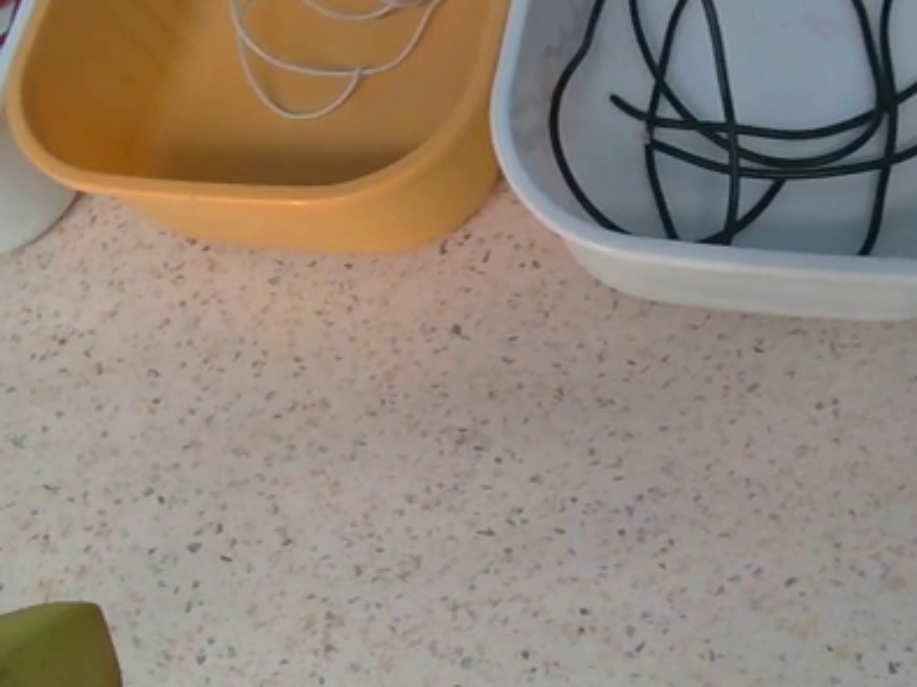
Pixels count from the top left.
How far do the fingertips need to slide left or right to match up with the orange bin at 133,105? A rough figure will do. 16 centimetres left.
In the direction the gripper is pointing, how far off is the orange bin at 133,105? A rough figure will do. 27 centimetres.
